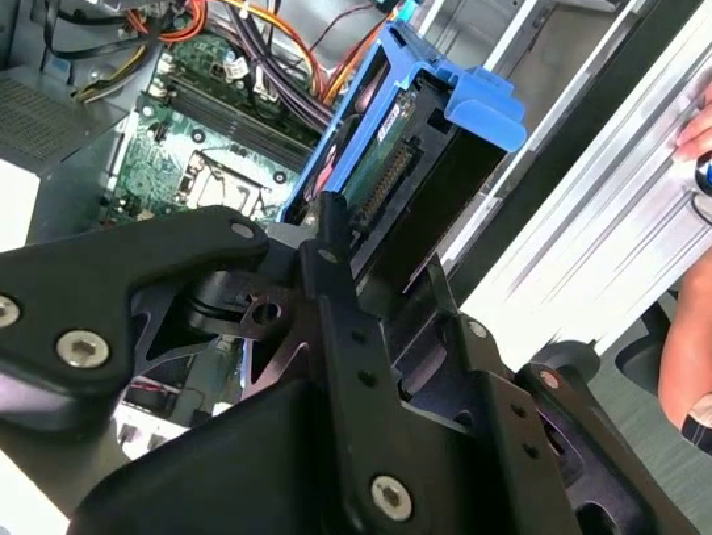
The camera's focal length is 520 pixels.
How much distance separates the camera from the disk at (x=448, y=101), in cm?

12.4 cm

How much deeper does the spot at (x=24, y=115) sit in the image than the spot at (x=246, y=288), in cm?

22.7 cm

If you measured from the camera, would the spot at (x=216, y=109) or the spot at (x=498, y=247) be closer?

the spot at (x=498, y=247)

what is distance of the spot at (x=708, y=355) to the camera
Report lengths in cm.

63.8 cm

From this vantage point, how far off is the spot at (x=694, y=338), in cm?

63.6 cm

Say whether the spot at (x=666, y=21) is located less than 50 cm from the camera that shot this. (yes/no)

yes

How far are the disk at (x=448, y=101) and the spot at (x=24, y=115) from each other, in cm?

33.2 cm

